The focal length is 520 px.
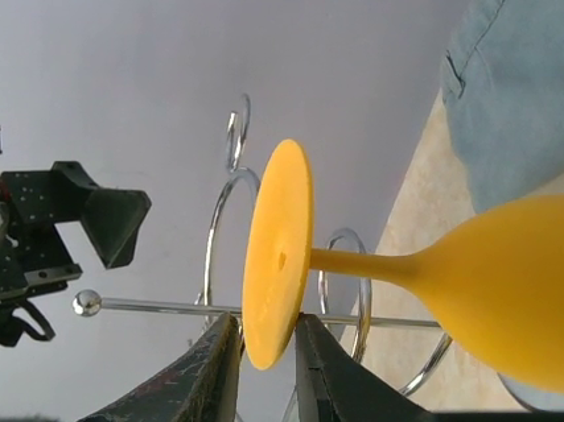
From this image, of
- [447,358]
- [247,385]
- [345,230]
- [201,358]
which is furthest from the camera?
[247,385]

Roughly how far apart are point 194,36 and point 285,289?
0.455m

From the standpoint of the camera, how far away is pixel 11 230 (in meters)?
0.372

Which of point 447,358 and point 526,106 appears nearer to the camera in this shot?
point 526,106

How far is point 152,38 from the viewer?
0.543 m

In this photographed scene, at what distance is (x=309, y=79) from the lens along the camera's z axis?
0.588 m

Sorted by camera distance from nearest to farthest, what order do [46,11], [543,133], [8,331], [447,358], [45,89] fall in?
1. [543,133]
2. [8,331]
3. [447,358]
4. [46,11]
5. [45,89]

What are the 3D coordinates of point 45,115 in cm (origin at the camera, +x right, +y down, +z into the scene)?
(-25.5, -10.2, 56.4)

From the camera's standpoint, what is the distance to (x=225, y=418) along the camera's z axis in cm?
11.4

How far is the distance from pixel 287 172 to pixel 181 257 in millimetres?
536

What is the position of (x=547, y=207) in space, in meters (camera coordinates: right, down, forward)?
(0.098, -0.001, 0.191)

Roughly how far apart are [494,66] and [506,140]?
7.1 centimetres

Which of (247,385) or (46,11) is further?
(247,385)

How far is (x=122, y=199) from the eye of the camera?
358 millimetres

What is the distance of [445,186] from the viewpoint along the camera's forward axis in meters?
0.508

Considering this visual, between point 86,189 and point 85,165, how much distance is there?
22.9 centimetres

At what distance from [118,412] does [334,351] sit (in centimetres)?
4.8

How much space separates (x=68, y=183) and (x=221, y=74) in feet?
0.774

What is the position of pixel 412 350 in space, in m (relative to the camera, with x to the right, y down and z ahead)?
(0.135, 0.144, 0.524)

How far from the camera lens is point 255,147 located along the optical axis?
2.024ft

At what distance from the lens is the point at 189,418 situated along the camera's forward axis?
0.073m

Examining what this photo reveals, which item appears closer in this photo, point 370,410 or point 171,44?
point 370,410

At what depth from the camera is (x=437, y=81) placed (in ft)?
1.996
